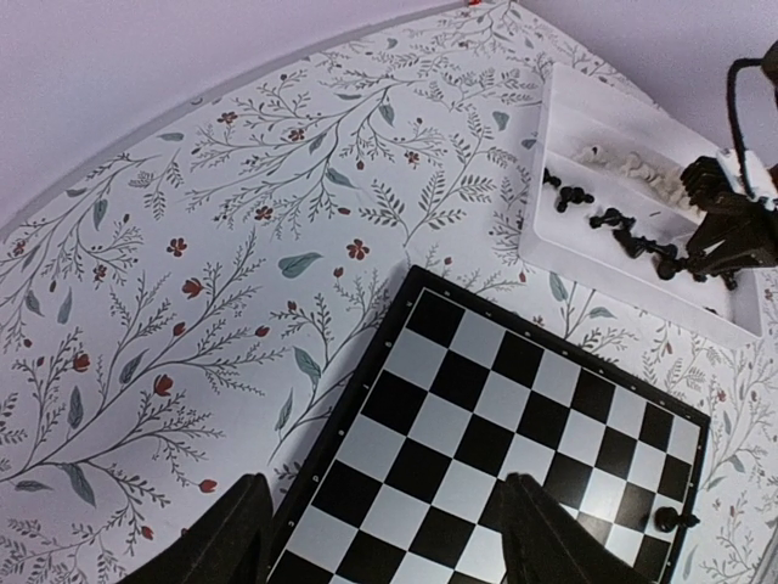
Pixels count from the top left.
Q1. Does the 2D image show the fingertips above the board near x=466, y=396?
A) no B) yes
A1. A) no

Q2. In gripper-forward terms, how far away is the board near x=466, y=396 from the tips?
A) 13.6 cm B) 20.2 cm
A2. A) 13.6 cm

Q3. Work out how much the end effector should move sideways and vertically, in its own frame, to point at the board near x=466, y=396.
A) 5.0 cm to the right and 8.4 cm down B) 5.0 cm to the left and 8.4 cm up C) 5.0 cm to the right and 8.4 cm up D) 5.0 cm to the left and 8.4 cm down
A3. A) 5.0 cm to the right and 8.4 cm down

